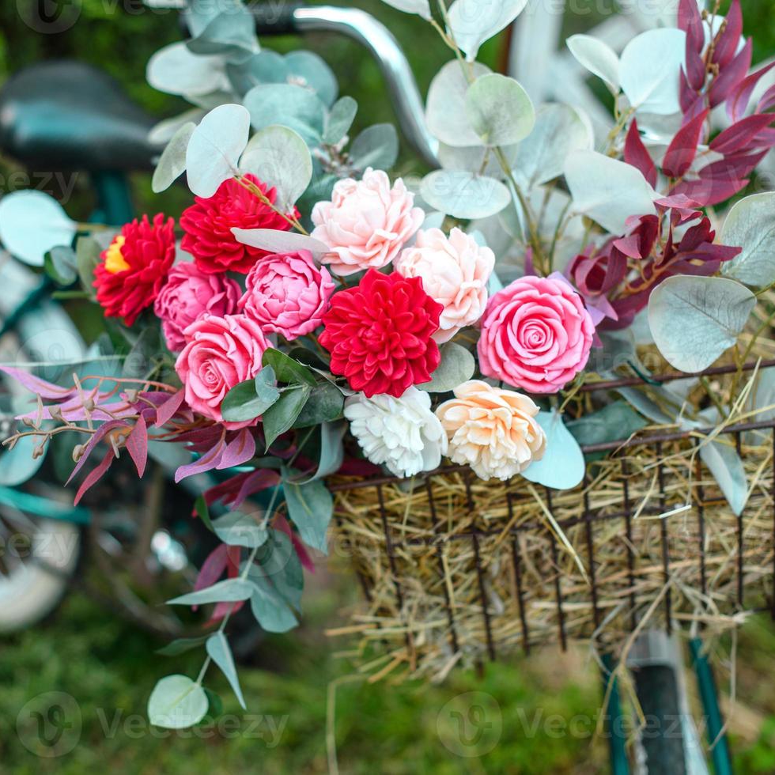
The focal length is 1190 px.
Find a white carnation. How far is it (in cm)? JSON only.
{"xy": [398, 431], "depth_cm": 74.7}
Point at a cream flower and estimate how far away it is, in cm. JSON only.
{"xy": [450, 276], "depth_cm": 75.2}
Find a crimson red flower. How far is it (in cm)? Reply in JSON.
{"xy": [382, 333], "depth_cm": 72.4}
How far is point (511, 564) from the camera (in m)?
0.89
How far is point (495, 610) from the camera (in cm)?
90.2
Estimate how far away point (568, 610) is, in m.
0.90
